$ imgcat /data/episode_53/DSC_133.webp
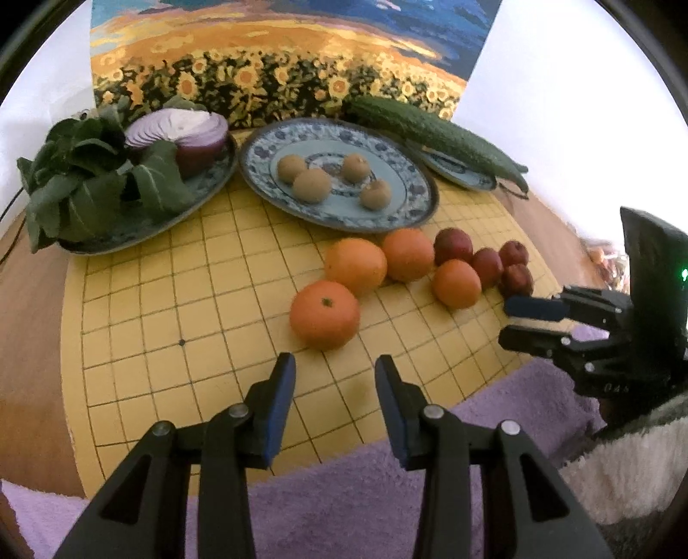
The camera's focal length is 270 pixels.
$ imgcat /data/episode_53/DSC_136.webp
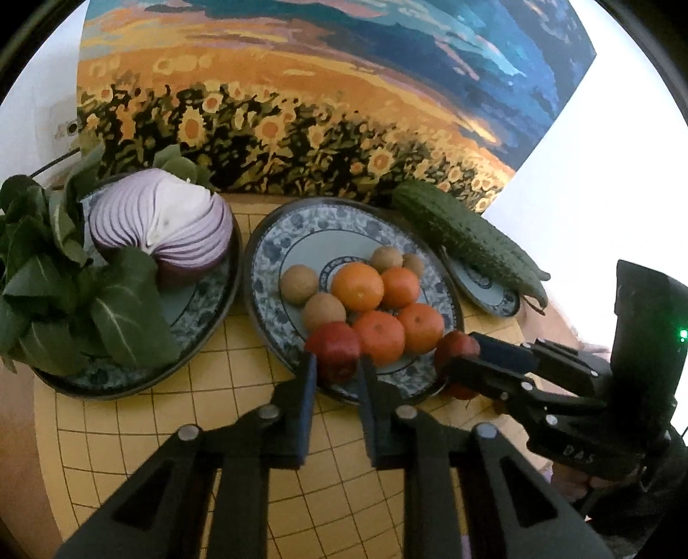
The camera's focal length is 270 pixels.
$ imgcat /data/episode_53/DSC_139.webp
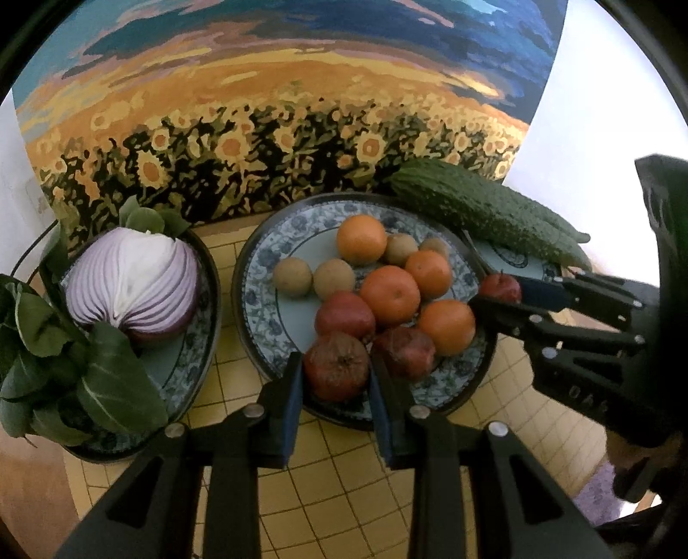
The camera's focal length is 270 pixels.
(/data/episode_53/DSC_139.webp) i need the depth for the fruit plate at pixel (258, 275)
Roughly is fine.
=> 158 mm
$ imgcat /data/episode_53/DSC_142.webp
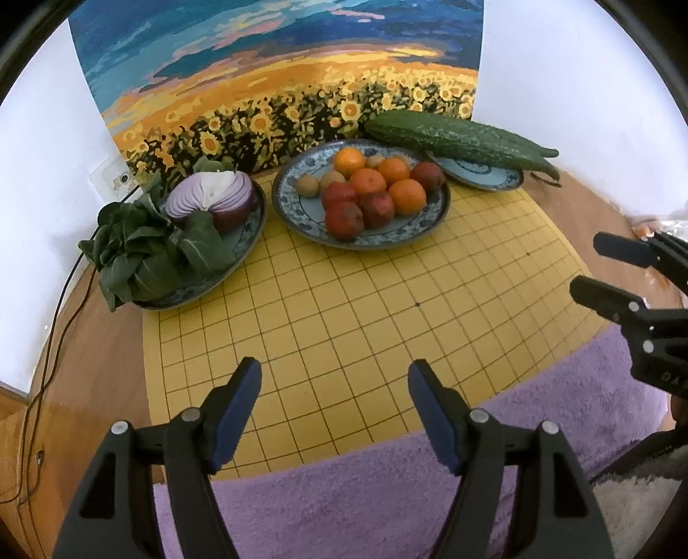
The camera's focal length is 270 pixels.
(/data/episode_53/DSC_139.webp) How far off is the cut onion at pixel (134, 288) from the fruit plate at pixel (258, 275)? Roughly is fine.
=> 76 mm
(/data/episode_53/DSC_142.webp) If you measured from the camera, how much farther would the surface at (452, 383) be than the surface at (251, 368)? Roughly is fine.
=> 61 mm
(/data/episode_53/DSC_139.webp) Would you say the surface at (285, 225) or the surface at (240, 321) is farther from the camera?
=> The surface at (285, 225)
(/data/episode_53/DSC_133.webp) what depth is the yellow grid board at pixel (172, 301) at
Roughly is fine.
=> 131 mm
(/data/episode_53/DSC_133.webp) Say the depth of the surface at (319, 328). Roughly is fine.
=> 117 mm
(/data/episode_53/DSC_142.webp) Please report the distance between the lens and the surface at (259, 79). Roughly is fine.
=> 200 mm
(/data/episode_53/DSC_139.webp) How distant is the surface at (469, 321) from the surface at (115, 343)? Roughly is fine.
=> 181 mm
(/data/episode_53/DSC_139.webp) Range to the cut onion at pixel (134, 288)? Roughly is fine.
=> 102 mm
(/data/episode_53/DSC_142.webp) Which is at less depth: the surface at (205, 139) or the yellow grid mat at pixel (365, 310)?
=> The yellow grid mat at pixel (365, 310)
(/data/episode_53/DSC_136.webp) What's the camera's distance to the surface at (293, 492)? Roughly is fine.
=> 110 mm
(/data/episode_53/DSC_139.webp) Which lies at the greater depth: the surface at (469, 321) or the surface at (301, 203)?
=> The surface at (301, 203)
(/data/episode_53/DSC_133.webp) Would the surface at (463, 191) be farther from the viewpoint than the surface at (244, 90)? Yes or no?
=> Yes
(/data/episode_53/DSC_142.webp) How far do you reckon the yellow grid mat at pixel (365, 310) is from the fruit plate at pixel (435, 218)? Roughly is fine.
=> 106 mm
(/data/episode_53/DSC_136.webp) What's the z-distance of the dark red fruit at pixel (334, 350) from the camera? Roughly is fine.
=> 125 mm
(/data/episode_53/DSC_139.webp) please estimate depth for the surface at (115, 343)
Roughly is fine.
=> 87 mm
